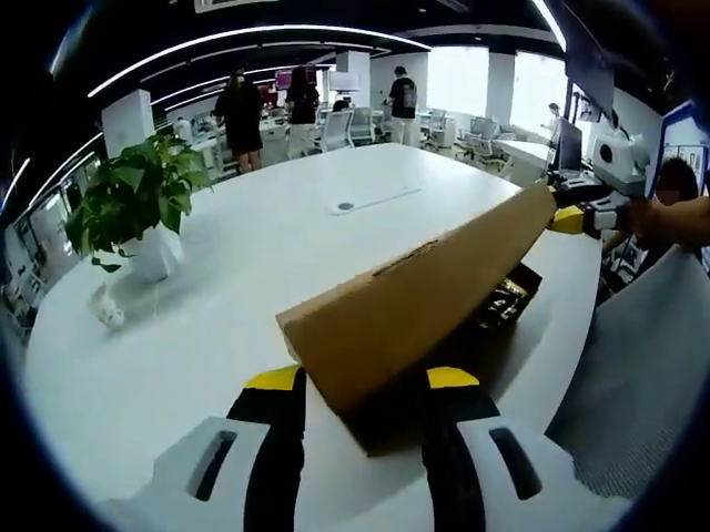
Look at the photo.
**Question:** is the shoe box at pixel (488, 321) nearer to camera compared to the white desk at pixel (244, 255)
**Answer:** yes

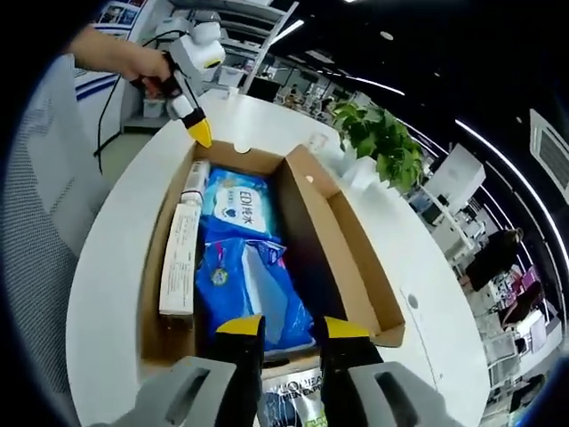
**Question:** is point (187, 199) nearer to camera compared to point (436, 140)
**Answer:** yes

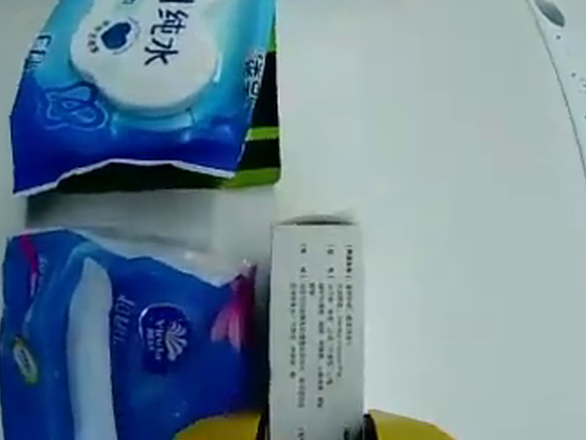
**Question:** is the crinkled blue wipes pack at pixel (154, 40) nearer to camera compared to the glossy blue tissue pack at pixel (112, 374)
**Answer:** no

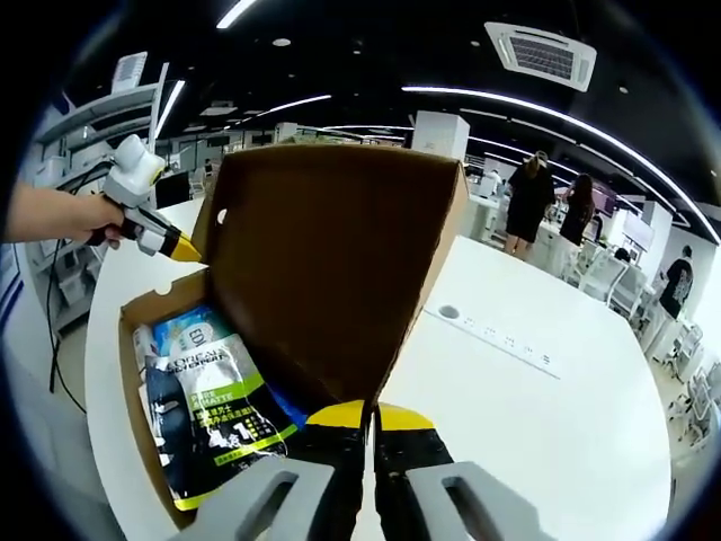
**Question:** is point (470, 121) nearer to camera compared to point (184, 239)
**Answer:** no

